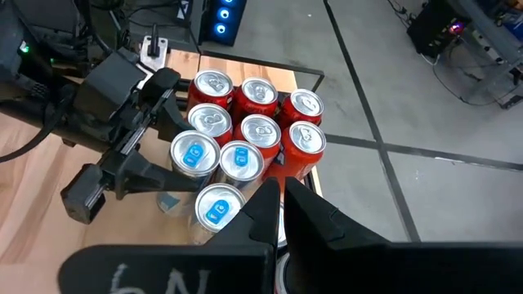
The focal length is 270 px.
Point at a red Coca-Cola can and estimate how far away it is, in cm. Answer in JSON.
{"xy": [211, 86], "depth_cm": 37.0}
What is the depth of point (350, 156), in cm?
176.2
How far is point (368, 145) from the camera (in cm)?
186.5
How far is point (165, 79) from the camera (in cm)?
30.2
